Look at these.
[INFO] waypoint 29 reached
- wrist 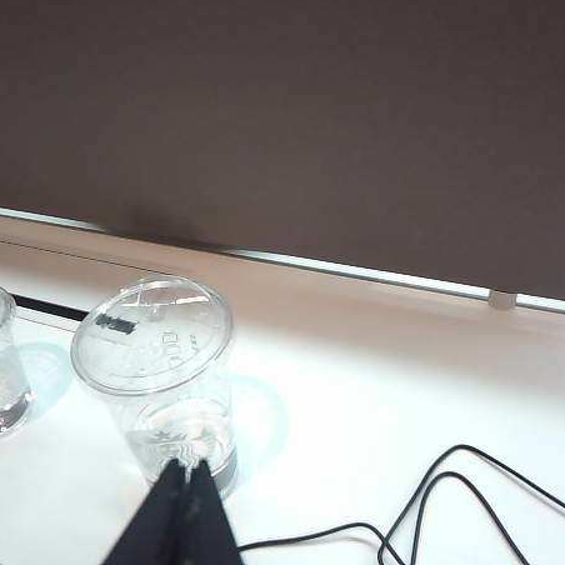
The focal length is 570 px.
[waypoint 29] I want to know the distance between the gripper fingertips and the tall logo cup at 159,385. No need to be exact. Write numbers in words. two hundred eleven millimetres
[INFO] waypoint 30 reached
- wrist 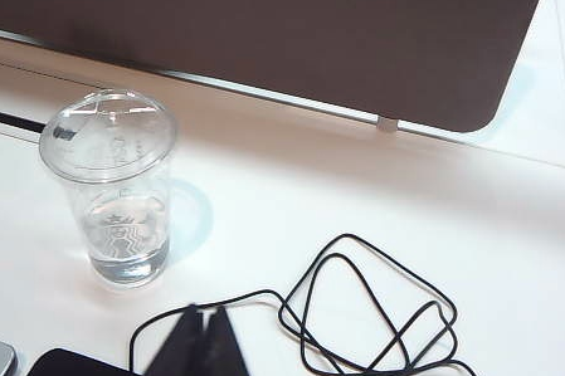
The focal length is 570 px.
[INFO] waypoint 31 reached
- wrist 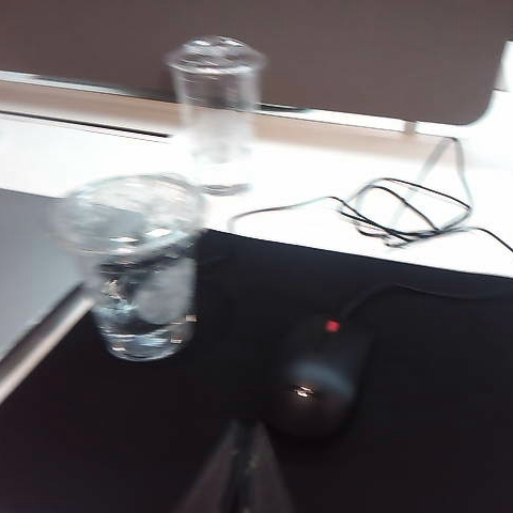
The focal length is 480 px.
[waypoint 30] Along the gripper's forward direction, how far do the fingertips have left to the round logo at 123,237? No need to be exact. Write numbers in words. two hundred fifty-one millimetres
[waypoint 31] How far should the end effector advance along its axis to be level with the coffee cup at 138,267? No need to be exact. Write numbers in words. one hundred seventy-four millimetres
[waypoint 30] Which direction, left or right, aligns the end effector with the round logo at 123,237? left
